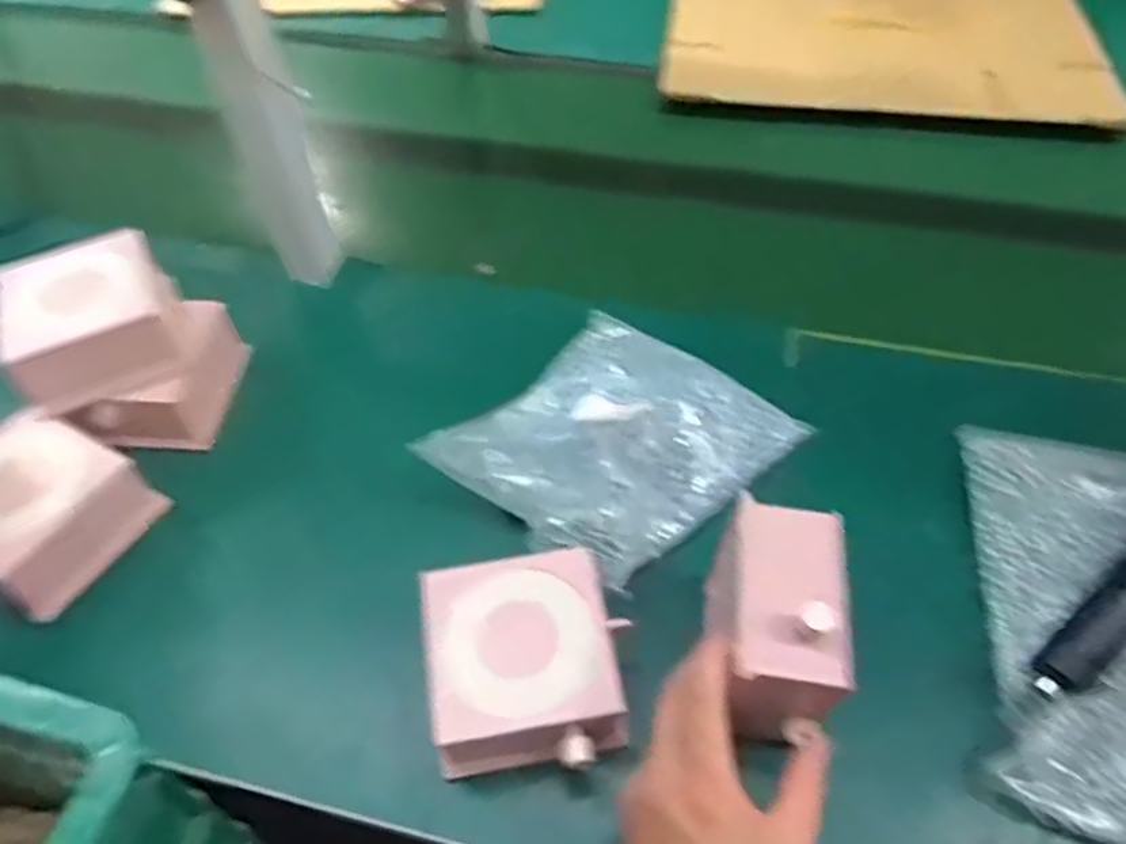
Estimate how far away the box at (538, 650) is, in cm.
47.4
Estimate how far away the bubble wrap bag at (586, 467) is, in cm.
57.5
